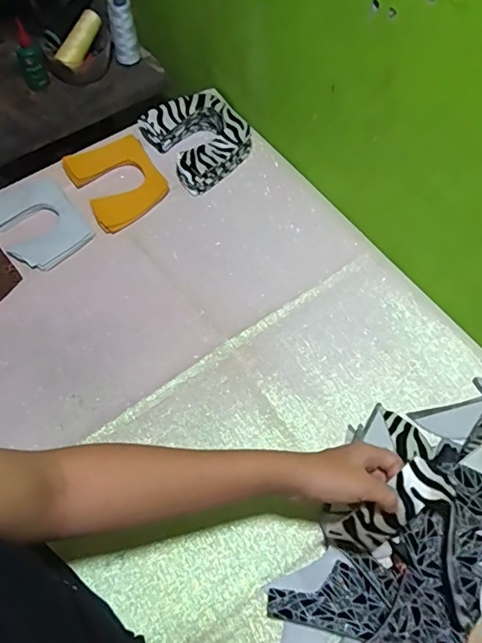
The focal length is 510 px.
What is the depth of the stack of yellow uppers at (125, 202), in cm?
80.2
